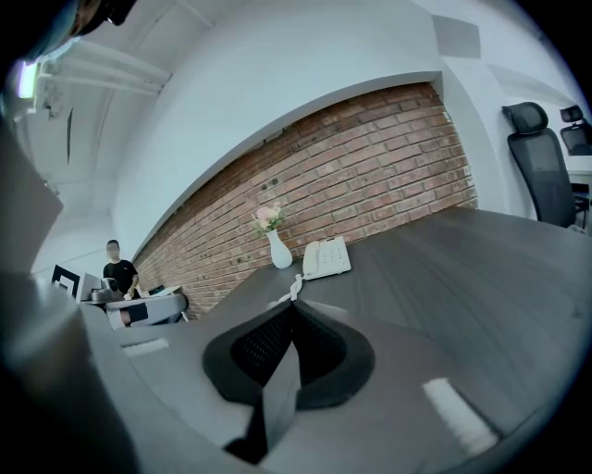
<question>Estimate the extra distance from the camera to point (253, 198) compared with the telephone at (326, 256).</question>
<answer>About 280 mm</answer>
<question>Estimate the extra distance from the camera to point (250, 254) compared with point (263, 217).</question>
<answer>About 252 mm</answer>
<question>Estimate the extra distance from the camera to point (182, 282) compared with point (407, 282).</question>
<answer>About 1038 mm</answer>
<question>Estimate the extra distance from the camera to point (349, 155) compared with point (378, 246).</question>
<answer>About 97 mm</answer>
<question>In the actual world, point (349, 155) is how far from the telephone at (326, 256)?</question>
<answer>About 508 mm</answer>
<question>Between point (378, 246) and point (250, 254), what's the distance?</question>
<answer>About 761 mm</answer>
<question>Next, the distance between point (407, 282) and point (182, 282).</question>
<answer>About 1933 mm</answer>
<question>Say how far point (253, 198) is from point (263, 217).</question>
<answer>About 225 mm</answer>
